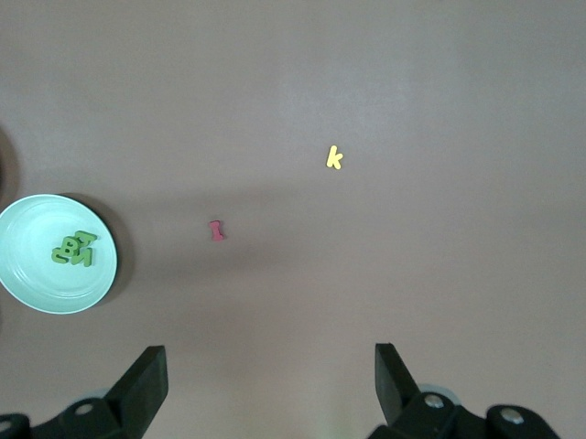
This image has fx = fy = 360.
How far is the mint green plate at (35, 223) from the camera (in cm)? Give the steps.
Real size ~ 19.5 cm
Edge pixels: (58, 196), (58, 313)
Apparent size = 313 - 196 = 117 px
Depth = focal length * real size / apparent size = 360 * 19.5 / 117 = 60.0 cm
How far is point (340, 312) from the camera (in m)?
0.61
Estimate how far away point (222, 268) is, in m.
0.59
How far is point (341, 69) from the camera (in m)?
0.53
